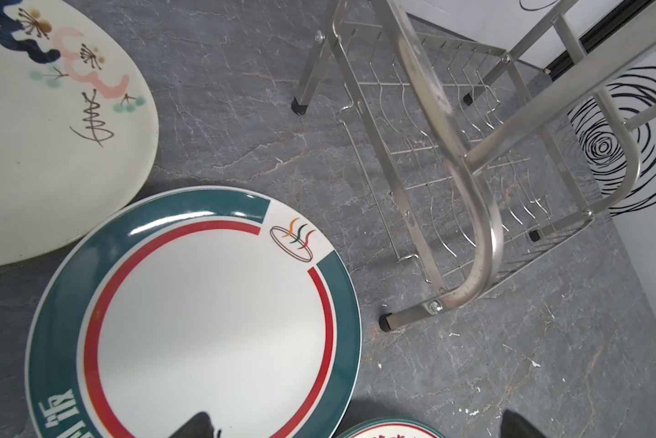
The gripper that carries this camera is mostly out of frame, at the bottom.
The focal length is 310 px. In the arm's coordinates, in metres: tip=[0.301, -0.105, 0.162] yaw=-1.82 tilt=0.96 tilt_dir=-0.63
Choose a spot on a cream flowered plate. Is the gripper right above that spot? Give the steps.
Cream flowered plate: pixel (40, 115)
Spot straight below the gripper: (255, 407)
Offset right in the picture ≈ -0.163 m
Offset up in the picture ≈ 0.172 m
Picture right, in the arm's axes = (cos(yaw), sin(yaw)) = (cos(-1.82), sin(-1.82)) = (-0.247, -0.969)
Picture up, in the arm's axes = (-sin(yaw), cos(yaw)) = (0.969, -0.247)
Move = offset right × picture right + offset up × picture up = -0.163 × (-0.247, -0.969) + 0.172 × (0.969, -0.247) = (0.207, 0.115) m
Goal = tip + move = (0.301, -0.105) + (0.207, 0.115) = (0.508, 0.010) m
Distance to move = √(0.207² + 0.115²) = 0.237 m
Lined up (within 0.02 m)? 0.237 ≥ 0.02, so no
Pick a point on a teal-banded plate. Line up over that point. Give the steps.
Teal-banded plate: pixel (198, 310)
Spot straight below the gripper: (255, 407)
Offset right in the picture ≈ -0.046 m
Offset up in the picture ≈ 0.060 m
Picture right, in the arm's axes = (cos(yaw), sin(yaw)) = (cos(-1.82), sin(-1.82)) = (-0.247, -0.969)
Picture up, in the arm's axes = (-sin(yaw), cos(yaw)) = (0.969, -0.247)
Move = offset right × picture right + offset up × picture up = -0.046 × (-0.247, -0.969) + 0.060 × (0.969, -0.247) = (0.070, 0.030) m
Goal = tip + move = (0.301, -0.105) + (0.070, 0.030) = (0.371, -0.075) m
Distance to move = √(0.070² + 0.030²) = 0.076 m
Already lined up (within 0.02 m)? 0.076 ≥ 0.02, so no
